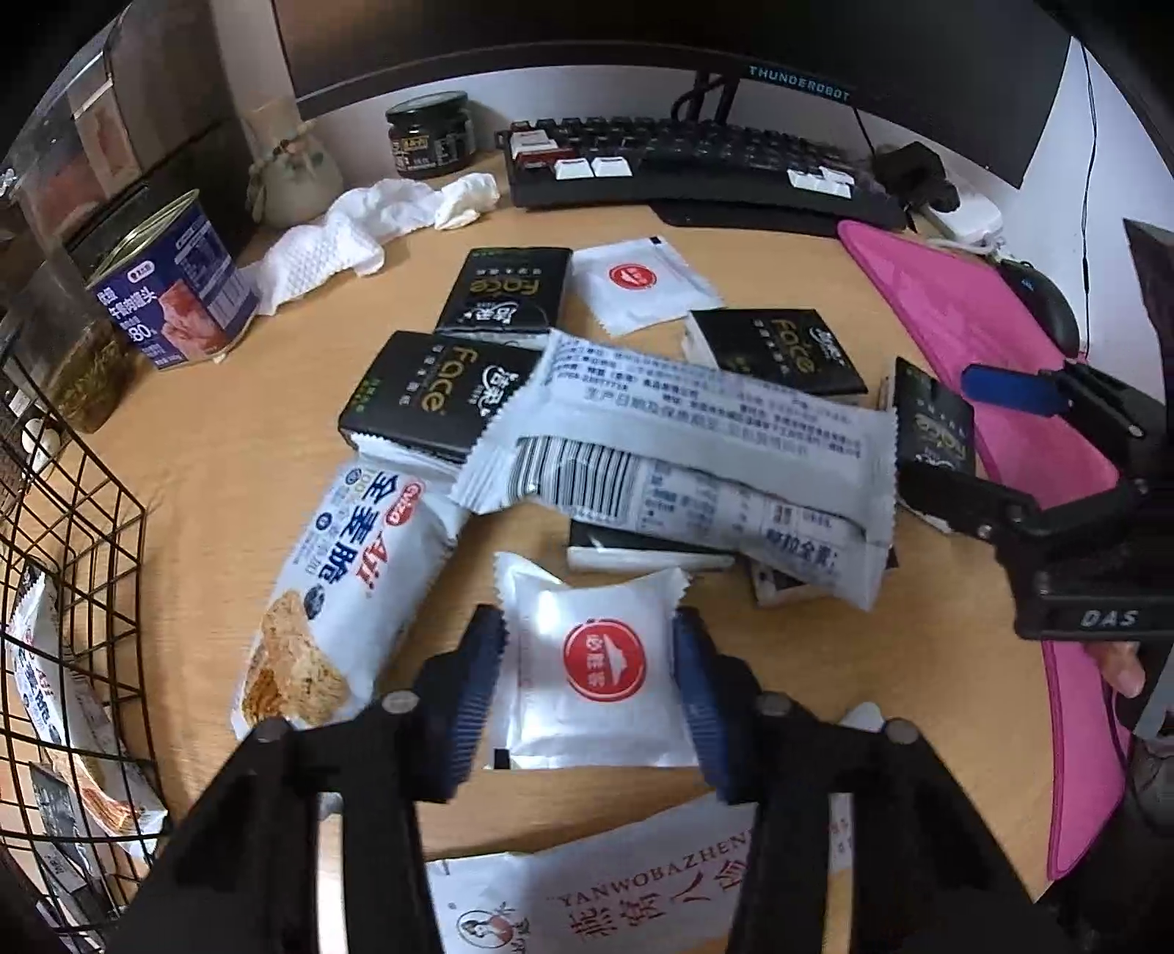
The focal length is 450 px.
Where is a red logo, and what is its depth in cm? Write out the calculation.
Position in the image: (605, 664)
Edges: (564, 663), (645, 658)
Size in pixels = sqrt((645 - 564)^2 + (663 - 658)^2) = 81 px
Actual size: about 2.0 cm
Depth = focal length * actual size / size in pixels = 450 * 2.0 / 81 = 11.1 cm
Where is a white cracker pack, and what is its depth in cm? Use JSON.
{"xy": [376, 541], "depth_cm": 10.8}
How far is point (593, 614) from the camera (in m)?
0.111
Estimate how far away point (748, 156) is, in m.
0.232
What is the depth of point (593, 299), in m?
0.186
